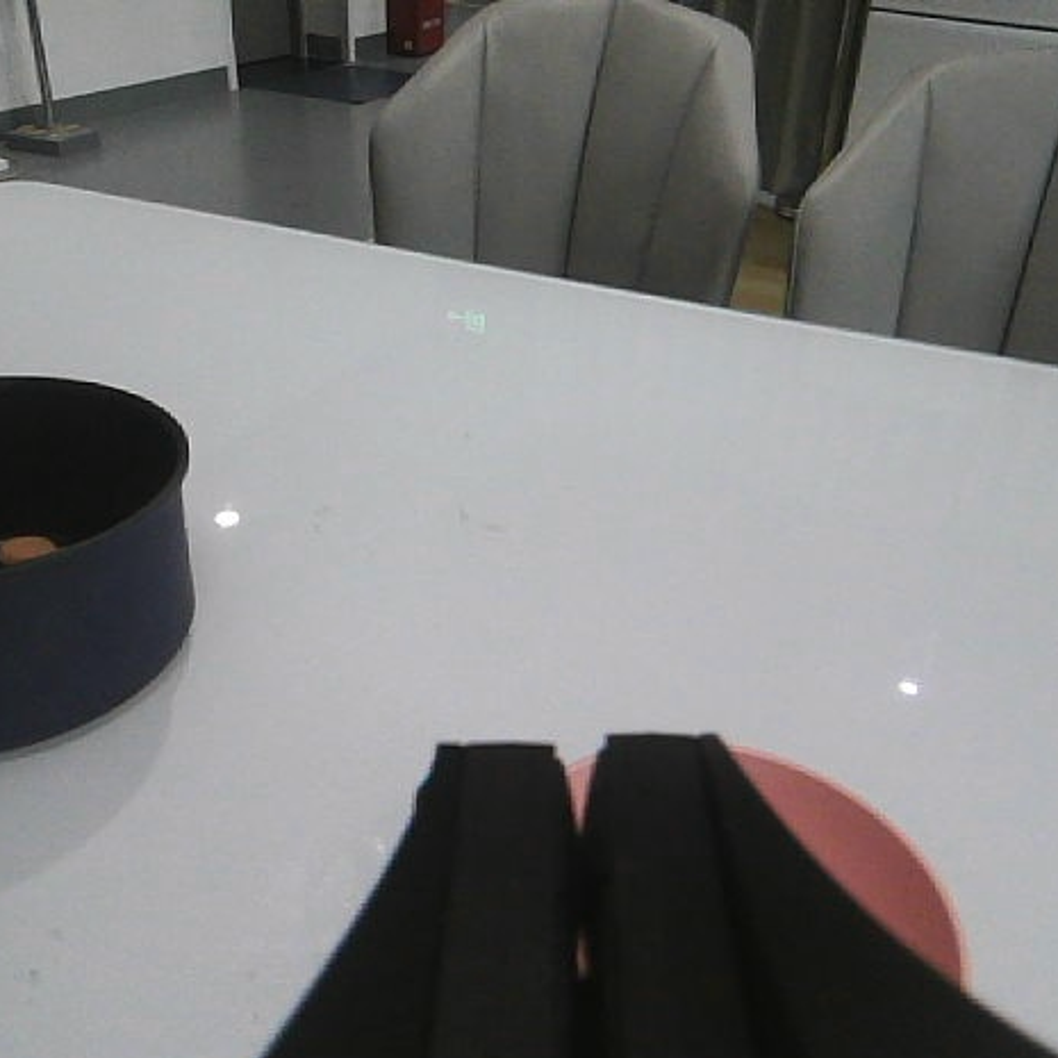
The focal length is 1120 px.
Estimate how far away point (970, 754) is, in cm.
46.3
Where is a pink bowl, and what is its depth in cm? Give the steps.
Pixel: (861, 847)
Endpoints: (764, 751), (963, 951)
Apparent size = √((963 - 764)² + (951 - 751)²) = 282 px
Physical size ≈ 8.2 cm
Depth = focal length · physical size / apparent size = 1120 · 8.2 / 282 = 32.6 cm
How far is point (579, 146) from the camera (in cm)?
140.8
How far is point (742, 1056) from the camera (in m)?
0.076
